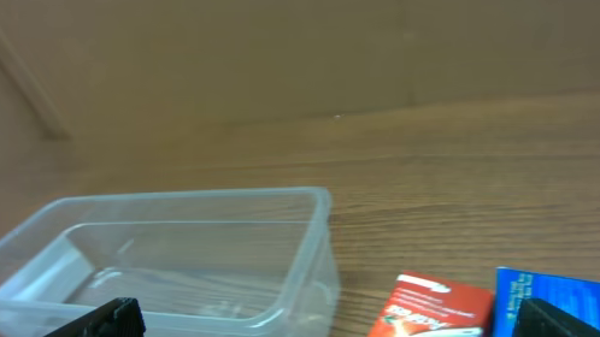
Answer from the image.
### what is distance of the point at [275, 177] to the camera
21.2 inches

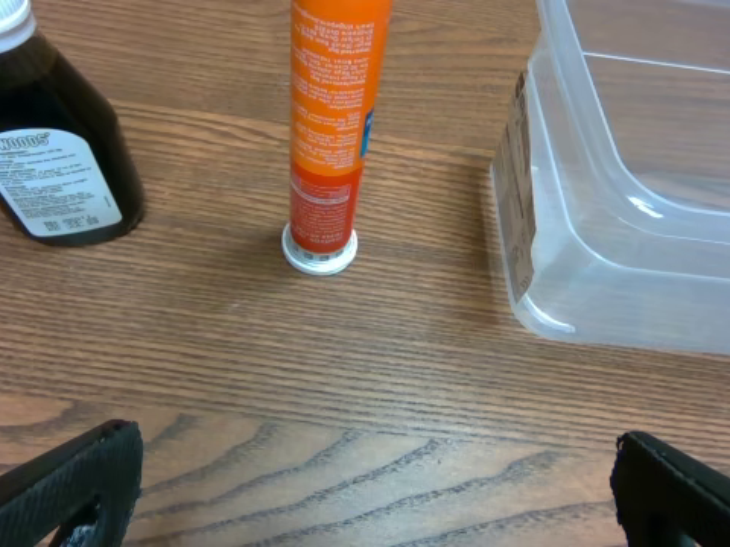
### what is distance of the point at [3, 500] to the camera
2.5 inches

